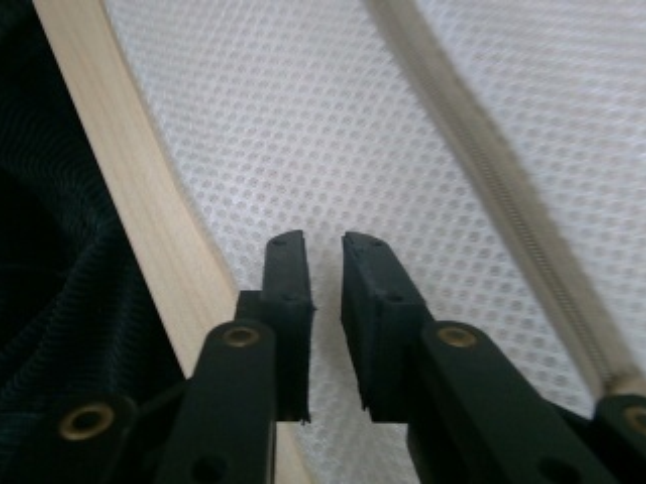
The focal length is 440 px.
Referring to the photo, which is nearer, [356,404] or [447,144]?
[356,404]

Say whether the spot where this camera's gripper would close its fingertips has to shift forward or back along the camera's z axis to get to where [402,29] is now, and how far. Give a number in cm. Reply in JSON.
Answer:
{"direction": "forward", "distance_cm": 2.1}

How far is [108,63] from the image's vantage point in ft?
0.469

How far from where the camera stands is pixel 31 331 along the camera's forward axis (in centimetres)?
15.5

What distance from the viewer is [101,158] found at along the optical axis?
0.139 metres

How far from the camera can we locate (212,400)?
0.177 feet

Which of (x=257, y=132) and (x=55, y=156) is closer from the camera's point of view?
(x=257, y=132)

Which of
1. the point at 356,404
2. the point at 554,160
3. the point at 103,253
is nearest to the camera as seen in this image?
the point at 356,404

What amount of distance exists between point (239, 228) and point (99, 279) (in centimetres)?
7.1

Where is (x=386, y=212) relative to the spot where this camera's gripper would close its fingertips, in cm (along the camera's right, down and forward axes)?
(1.8, -1.4, 0.9)

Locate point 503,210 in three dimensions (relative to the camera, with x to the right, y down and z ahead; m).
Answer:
(0.049, -0.009, 0.125)

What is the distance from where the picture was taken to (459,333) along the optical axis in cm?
7.1

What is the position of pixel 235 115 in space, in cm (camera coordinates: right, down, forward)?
(-2.4, -3.5, 11.9)

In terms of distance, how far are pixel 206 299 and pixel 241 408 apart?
0.078m

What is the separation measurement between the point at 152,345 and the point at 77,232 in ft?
0.172

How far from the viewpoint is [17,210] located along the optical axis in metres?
0.164

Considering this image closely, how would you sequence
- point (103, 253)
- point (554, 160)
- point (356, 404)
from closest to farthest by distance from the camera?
1. point (356, 404)
2. point (554, 160)
3. point (103, 253)

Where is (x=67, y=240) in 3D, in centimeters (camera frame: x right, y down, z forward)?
(-10.1, 0.0, 16.4)

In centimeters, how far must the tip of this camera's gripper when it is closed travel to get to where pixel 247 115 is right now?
4.5

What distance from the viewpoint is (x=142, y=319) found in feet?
0.491

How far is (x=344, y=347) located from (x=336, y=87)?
0.071 metres

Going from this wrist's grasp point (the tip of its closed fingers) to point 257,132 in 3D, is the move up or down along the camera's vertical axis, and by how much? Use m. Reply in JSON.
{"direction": "up", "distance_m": 0.035}

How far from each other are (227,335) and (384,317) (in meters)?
0.025

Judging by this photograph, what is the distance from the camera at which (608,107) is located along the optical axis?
0.126 meters

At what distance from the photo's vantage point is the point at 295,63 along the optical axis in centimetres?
11.8

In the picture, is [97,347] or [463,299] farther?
[97,347]

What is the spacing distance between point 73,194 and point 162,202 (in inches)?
1.77
